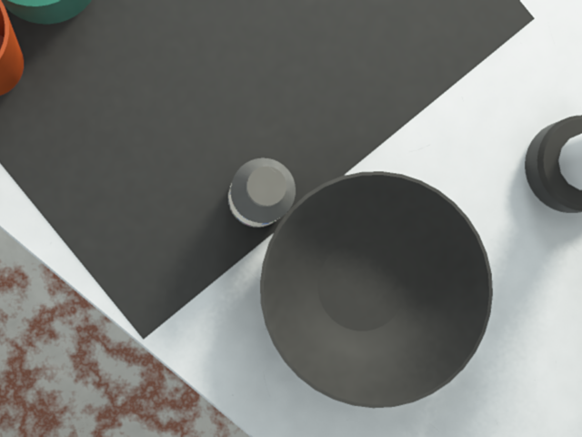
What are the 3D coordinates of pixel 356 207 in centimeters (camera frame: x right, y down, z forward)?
(5.7, -1.0, 68.3)

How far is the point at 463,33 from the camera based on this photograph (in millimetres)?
727

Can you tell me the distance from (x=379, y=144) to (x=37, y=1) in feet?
1.06

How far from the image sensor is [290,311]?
0.67 metres

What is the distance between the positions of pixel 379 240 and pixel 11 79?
35.2 centimetres

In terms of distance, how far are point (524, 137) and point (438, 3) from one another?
149 mm

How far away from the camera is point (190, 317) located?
68.5cm

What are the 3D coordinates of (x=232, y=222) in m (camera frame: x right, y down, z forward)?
(-0.053, 0.004, 0.693)

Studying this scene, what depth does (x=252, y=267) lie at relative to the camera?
2.275 feet

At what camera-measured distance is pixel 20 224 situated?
673mm

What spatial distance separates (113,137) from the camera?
685mm

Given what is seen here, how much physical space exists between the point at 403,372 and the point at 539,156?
22.7 cm

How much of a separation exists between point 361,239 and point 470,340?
0.424 ft

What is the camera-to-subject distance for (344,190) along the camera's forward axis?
0.66 metres

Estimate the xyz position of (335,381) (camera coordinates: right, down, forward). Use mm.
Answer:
(37, 137, 653)

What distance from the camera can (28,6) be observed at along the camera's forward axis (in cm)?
63.9

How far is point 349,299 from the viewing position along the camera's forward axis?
27.45 inches
